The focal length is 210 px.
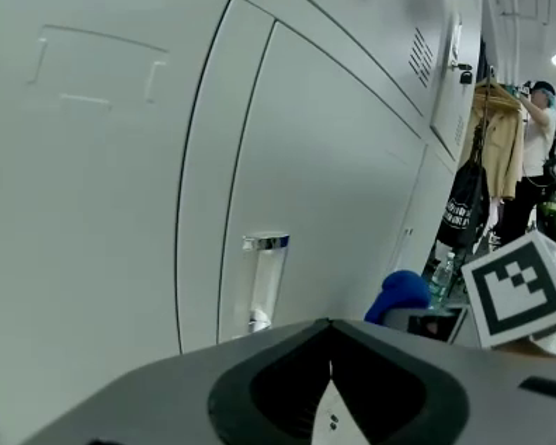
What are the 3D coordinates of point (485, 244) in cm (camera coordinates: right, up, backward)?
(143.8, -18.1, -104.8)

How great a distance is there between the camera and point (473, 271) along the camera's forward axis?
0.111 m

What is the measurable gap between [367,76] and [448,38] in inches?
11.10

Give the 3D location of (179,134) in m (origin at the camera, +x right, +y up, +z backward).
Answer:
(-0.055, 0.046, -0.108)

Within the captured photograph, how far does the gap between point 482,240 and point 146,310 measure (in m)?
1.786

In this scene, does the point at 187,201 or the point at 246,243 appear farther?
the point at 246,243

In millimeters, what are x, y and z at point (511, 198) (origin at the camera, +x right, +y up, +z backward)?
(1437, 139, -819)

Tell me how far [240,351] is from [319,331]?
0.037 metres

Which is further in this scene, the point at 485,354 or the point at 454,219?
the point at 454,219

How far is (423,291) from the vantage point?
0.632 feet

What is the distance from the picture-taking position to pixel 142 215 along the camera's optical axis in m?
0.113

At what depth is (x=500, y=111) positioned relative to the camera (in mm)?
814

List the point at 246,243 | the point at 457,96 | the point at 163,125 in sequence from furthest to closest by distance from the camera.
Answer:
the point at 457,96 → the point at 246,243 → the point at 163,125

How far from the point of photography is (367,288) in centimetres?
30.9

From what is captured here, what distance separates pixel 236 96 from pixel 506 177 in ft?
5.318

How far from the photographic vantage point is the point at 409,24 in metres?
0.161

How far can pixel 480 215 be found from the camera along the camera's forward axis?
2.822 feet

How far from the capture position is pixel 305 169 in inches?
6.39

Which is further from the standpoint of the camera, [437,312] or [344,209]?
[344,209]

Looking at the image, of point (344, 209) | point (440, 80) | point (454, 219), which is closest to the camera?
point (344, 209)

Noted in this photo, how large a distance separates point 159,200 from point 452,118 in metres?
0.503

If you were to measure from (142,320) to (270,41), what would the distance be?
19.7 cm

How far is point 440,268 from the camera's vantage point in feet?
2.864
